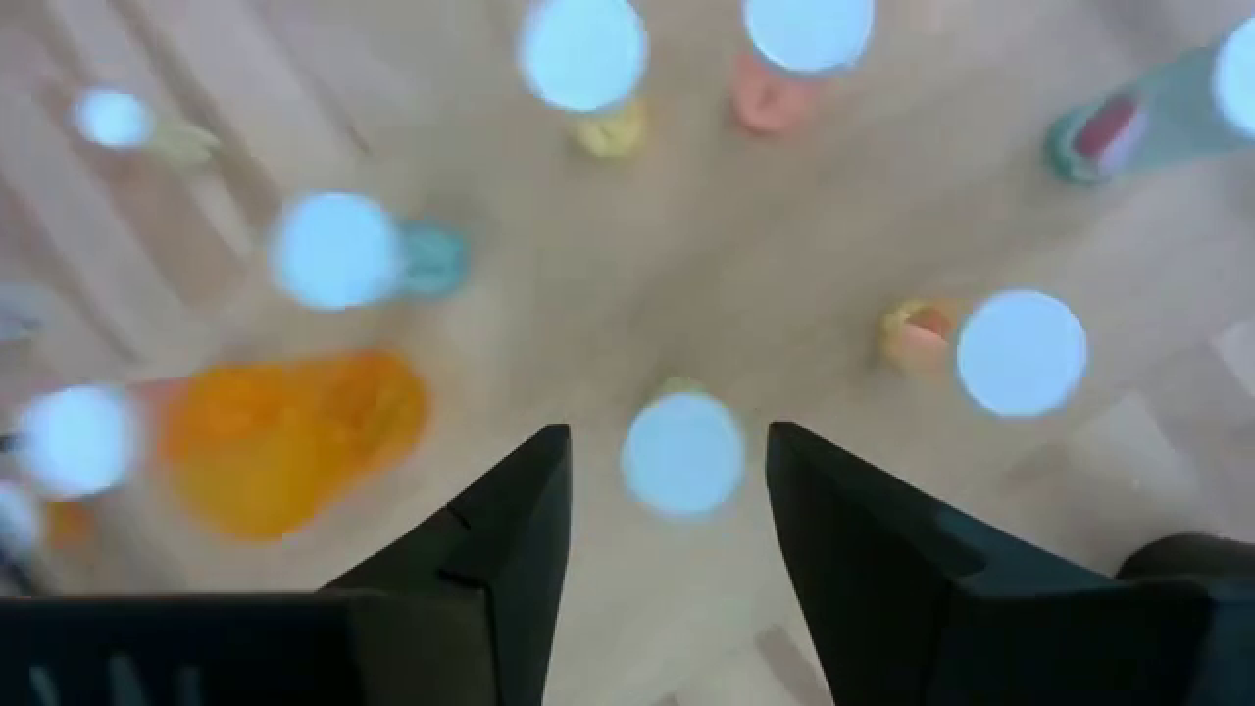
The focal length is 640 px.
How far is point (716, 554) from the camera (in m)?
0.205
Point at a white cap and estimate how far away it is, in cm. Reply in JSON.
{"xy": [585, 40], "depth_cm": 13.4}
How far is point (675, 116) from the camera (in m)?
0.193
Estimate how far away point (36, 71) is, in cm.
36.5
